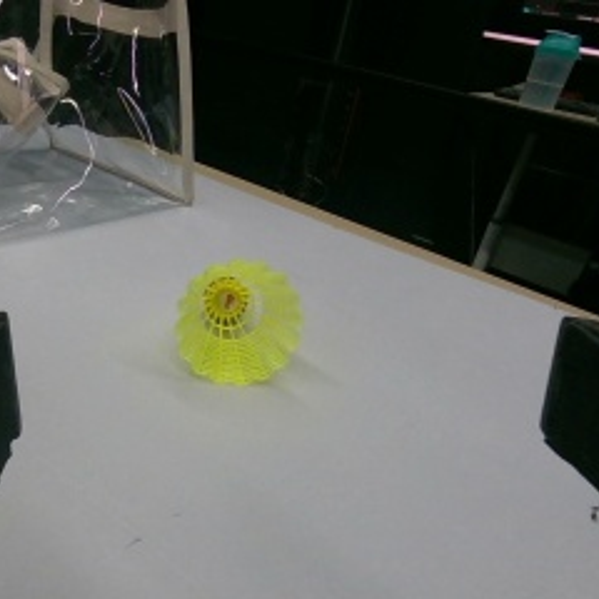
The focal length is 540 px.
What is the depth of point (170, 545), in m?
0.193
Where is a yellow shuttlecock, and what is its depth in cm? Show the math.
Pixel: (240, 305)
Edges: (239, 260), (239, 383)
Apparent size = 383 - 260 = 123 px
Real size ~ 6.4 cm
Distance = focal length * real size / apparent size = 540 * 6.4 / 123 = 28.1 cm
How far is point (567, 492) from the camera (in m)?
0.254
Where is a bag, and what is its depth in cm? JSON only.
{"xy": [26, 138], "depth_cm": 46.5}
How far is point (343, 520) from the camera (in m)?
0.217
